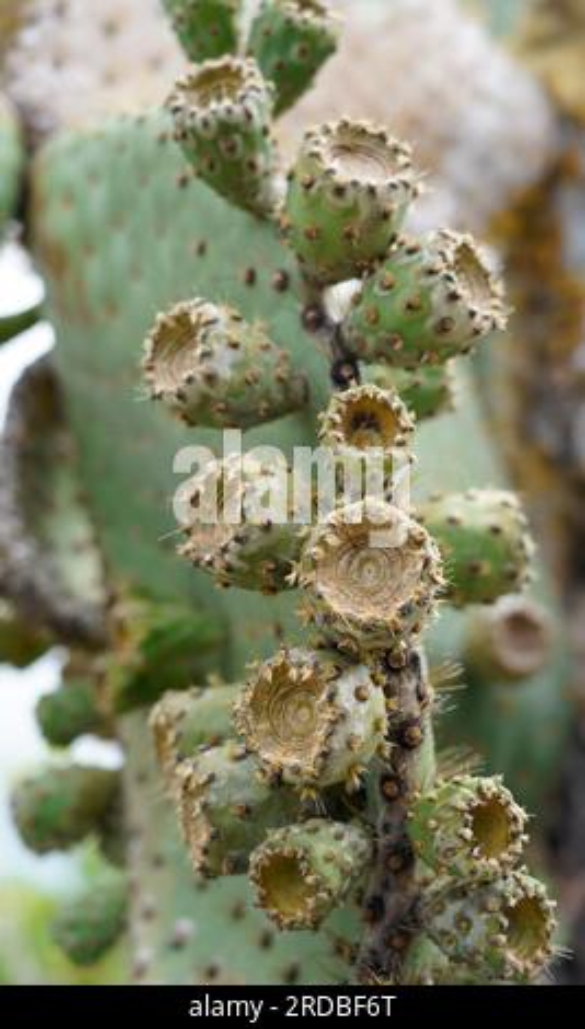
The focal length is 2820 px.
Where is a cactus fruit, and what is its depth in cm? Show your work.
Location: (347, 200)
Edges: (318, 283), (371, 125)
Size in the image = √((371 − 318)² + (283 − 125)²) = 167 px
Actual size ≈ 4.5 cm
Depth = focal length × actual size / size in the image = 2820 × 4.5 / 167 = 76.0 cm
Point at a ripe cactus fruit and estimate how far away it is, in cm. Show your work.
Location: (220, 368)
Edges: (147, 338), (303, 406)
Size in the image = √((303 − 147)² + (406 − 338)²) = 170 px
Actual size ≈ 4.7 cm
Depth = focal length × actual size / size in the image = 2820 × 4.7 / 170 = 78.0 cm
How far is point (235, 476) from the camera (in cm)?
72.9
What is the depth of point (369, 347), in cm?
76.9
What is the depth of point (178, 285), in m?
0.931
